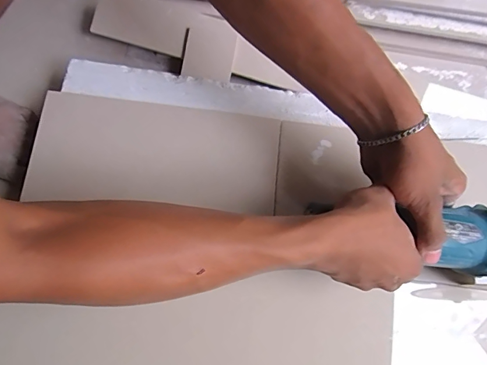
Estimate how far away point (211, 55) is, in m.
0.539
